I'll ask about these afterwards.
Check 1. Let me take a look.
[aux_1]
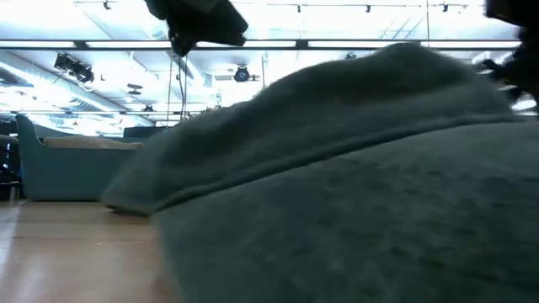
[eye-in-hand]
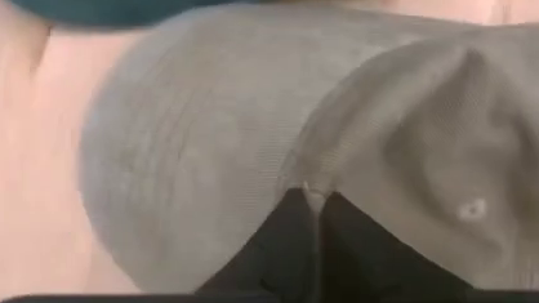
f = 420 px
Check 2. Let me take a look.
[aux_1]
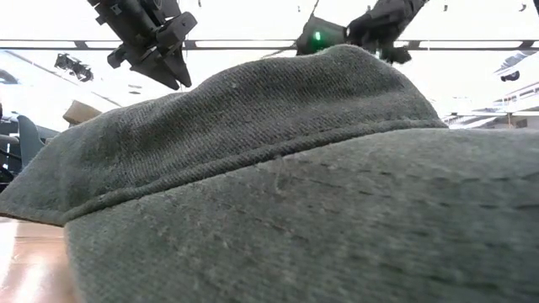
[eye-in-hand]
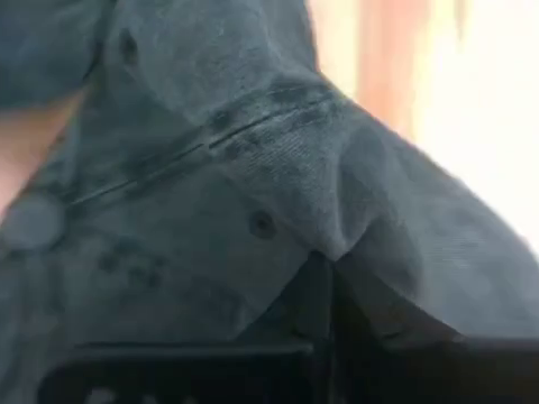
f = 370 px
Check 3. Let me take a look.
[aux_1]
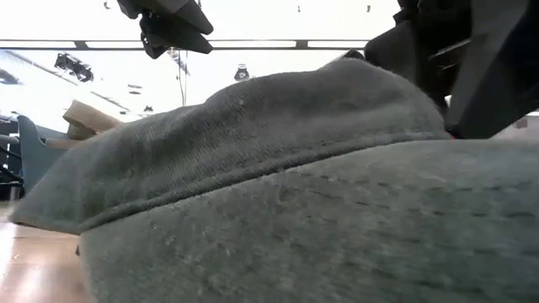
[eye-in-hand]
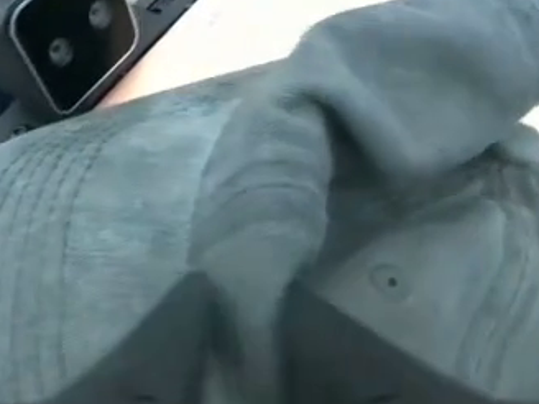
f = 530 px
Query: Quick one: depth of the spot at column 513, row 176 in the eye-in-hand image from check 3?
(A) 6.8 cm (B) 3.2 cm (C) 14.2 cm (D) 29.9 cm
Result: C
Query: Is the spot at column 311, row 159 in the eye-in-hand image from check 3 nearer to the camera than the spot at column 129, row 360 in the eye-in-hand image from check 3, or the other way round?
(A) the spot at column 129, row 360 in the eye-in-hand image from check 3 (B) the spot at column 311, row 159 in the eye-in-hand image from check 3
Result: A
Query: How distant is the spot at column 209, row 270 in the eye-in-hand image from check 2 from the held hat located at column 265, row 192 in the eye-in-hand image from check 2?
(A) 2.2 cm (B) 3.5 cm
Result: B
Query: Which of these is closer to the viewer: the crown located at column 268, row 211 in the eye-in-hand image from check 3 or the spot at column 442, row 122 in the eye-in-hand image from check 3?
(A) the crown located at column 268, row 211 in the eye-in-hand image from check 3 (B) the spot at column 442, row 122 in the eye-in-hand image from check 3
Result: A
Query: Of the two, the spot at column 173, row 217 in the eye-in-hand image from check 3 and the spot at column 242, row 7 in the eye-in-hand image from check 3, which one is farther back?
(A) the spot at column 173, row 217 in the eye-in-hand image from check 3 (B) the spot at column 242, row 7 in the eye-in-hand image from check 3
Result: B
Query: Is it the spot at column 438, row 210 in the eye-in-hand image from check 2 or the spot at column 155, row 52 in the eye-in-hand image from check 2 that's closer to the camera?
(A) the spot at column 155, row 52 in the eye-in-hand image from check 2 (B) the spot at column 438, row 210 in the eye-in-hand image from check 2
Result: A
